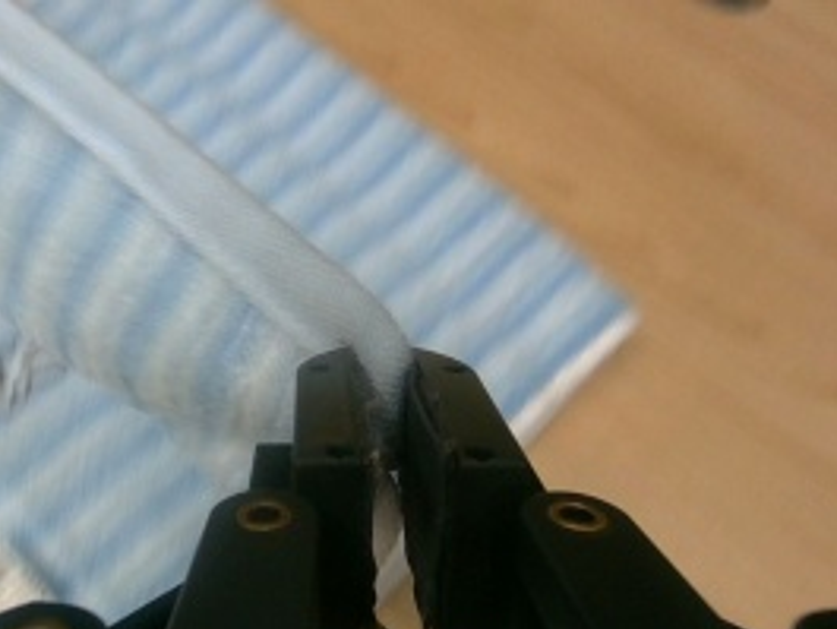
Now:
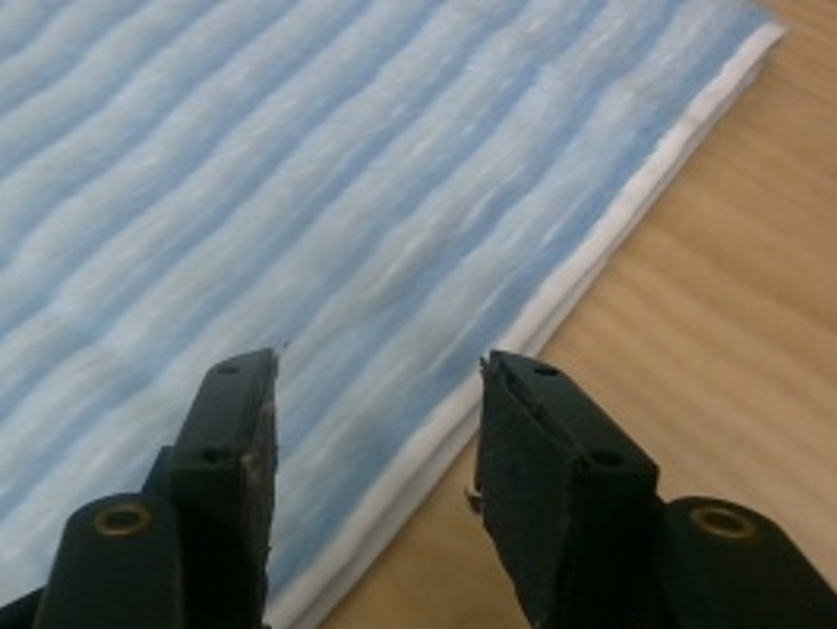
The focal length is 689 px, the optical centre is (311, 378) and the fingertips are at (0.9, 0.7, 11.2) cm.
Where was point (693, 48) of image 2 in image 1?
[562, 329]
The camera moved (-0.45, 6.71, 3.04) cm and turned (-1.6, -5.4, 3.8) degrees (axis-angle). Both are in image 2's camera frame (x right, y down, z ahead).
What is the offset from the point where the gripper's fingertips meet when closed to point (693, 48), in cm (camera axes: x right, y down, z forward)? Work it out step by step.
Same point in image 1: (562, 329)
Lens distortion: small
Without the rotation = (562, 329) rotated by (1.6, 5.4, -3.8) degrees = (634, 288)
Shift in y = 288 - 48 = 240 px
Pixels from centre = 288 - 378 = -90 px
Depth = (focal length * move down - pixels from centre * move ahead) / shift = (689 * 6.71 - (-90) * 3.04) / 240 = (4623.19 - (-273.6)) / 240 = 4896.79 / 240 = 20.4 cm
Right of the camera: about 11.4 cm
Down from the camera: about -9.9 cm
Offset = (right, down, depth) - fingertips = (11.4, -9.9, 20.4) - (0.9, 0.7, 11.2) = (10.5, -10.6, 9.2) cm
Between the fingers? no
